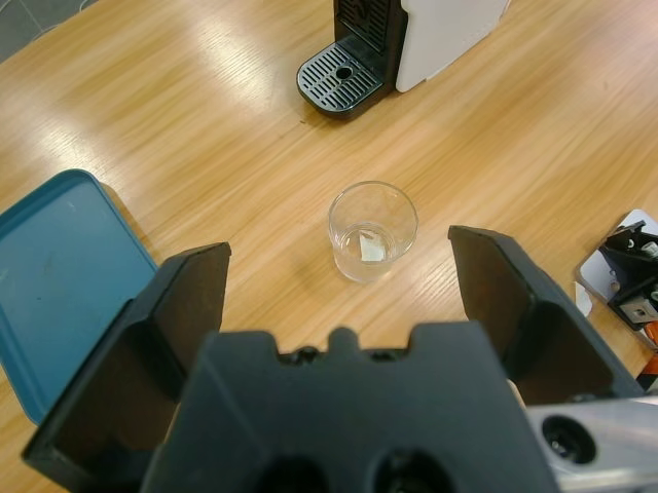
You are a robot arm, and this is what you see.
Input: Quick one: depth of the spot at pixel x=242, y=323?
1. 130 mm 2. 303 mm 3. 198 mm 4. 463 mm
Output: 2. 303 mm
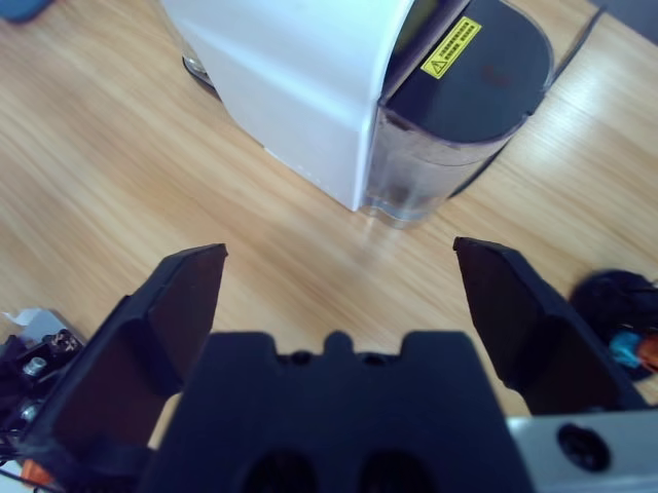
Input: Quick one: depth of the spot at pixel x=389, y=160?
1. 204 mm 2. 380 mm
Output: 1. 204 mm
